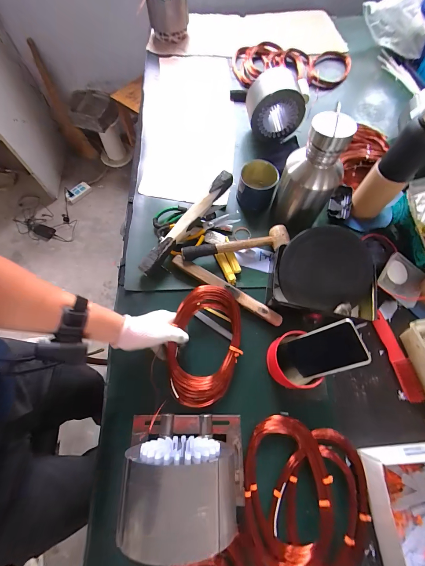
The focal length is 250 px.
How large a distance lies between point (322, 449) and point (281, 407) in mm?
96

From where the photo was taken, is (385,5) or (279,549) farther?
(385,5)

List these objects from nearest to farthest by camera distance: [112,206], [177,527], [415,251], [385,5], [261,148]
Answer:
[177,527] < [415,251] < [261,148] < [385,5] < [112,206]

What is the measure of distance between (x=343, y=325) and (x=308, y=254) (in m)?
0.17

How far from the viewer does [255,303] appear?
1.844 feet

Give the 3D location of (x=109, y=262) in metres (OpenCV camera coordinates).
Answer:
(-0.637, -0.129, 1.531)

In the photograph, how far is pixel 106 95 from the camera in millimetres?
1443

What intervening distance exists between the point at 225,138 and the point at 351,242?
1021 mm

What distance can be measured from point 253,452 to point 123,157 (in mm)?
1945

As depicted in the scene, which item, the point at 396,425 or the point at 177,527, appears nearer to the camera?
the point at 177,527

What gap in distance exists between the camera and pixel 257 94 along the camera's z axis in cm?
80.3

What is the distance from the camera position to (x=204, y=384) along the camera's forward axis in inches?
18.92

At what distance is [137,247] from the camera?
0.64m

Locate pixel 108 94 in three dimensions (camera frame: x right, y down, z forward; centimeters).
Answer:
(-59.8, -109.1, 143.3)

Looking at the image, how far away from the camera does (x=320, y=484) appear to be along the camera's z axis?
1.437 feet

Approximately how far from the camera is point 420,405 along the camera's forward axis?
1.682 ft

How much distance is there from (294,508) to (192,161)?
1583 mm

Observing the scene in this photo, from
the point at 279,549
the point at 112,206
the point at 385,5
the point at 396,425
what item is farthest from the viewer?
the point at 112,206

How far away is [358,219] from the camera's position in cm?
69.6

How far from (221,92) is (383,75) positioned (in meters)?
0.66

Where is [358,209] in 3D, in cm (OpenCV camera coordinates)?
(39.6, -19.9, 67.1)

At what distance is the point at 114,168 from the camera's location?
1.88 m

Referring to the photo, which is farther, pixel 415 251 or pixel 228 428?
pixel 415 251
